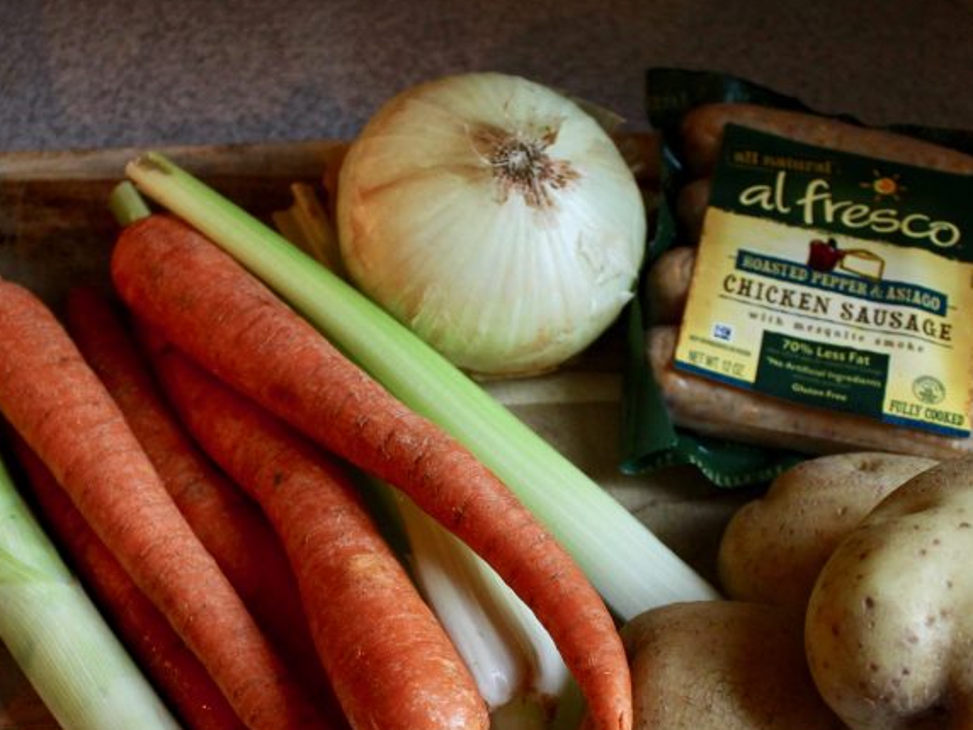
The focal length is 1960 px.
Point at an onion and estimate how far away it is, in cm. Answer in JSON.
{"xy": [490, 222], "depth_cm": 62.7}
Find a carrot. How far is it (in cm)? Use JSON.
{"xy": [159, 543], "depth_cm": 59.5}
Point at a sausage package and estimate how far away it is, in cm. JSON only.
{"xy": [839, 285], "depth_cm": 67.0}
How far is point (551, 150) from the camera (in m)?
0.64
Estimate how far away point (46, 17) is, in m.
0.82
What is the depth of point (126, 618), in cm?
61.1
